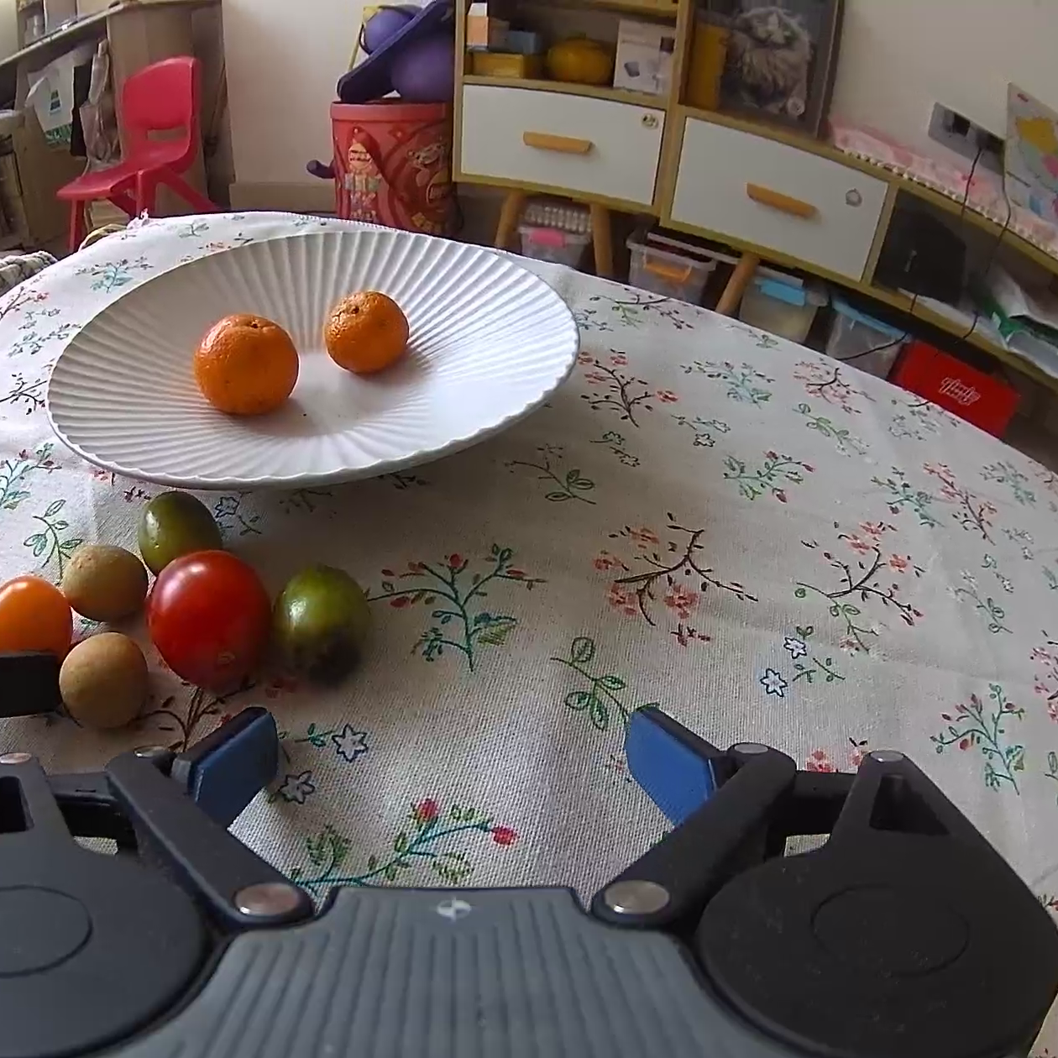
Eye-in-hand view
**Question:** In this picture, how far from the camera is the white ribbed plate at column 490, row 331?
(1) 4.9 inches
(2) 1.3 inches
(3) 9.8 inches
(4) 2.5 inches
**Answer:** (3)

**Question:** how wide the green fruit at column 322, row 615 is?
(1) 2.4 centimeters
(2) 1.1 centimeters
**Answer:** (1)

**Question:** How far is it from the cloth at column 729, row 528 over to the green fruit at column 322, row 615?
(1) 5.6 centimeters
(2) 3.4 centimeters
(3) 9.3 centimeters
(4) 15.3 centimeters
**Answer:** (4)

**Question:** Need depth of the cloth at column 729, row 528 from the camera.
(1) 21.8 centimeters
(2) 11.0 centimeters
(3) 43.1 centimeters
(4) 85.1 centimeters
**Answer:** (1)

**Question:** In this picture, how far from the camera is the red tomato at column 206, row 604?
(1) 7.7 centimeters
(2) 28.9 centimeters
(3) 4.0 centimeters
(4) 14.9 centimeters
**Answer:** (4)

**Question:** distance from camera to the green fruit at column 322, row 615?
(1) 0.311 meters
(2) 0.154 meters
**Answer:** (2)

